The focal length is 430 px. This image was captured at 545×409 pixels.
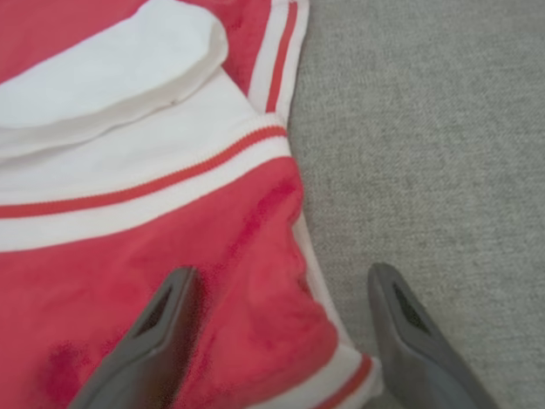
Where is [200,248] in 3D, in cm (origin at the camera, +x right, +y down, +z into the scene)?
(-1.9, 1.1, 11.2)

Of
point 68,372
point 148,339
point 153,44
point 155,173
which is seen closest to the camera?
point 148,339

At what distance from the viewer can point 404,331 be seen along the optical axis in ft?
0.27

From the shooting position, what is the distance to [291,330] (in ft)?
0.28

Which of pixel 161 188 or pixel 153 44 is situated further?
pixel 153 44

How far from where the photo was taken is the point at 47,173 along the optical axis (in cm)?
13.6

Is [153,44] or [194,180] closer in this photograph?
[194,180]

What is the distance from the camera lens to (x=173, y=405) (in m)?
0.09

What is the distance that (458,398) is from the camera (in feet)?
0.21

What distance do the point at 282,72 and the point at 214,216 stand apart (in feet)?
0.20

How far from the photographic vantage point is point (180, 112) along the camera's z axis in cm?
13.9

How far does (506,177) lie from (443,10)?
0.08 meters

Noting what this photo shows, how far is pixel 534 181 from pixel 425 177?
0.03 metres

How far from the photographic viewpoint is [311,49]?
0.531 feet

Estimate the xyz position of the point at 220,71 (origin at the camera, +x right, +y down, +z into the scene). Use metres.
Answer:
(-0.017, -0.043, 0.147)

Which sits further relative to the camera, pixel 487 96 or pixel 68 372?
pixel 487 96

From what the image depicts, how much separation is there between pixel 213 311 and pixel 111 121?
73 mm

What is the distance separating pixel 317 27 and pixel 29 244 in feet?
0.41

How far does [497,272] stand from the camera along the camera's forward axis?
0.10 metres

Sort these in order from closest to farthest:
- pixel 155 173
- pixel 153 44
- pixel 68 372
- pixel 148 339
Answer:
pixel 148 339
pixel 68 372
pixel 155 173
pixel 153 44

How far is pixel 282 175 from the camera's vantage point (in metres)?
0.12

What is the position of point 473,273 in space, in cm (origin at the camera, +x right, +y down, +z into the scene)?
(4.9, 1.6, 10.0)
